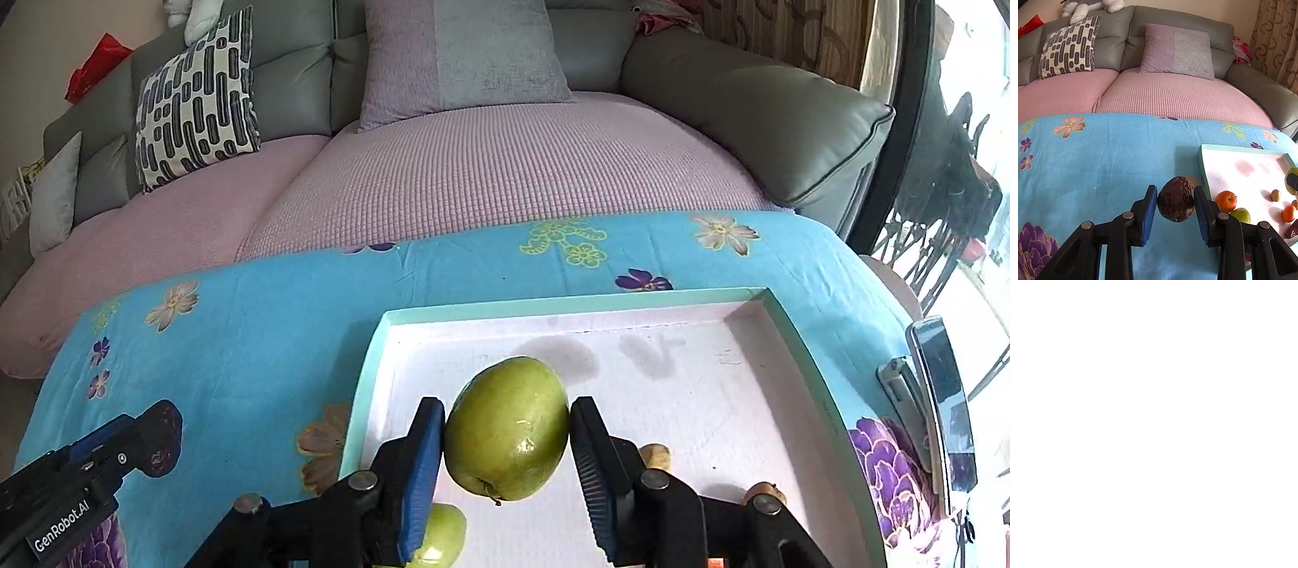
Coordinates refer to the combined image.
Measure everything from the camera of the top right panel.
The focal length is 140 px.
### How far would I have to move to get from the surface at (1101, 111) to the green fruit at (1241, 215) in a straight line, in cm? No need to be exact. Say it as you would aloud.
forty-four centimetres

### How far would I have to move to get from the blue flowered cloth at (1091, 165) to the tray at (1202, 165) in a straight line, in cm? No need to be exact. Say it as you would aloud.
twenty centimetres

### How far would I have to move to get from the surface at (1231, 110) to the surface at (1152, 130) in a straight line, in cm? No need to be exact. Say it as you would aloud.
thirty-three centimetres

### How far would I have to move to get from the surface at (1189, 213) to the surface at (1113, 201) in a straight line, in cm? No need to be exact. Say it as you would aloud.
thirteen centimetres

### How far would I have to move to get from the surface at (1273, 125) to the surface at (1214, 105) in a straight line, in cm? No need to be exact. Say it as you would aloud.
thirty-three centimetres

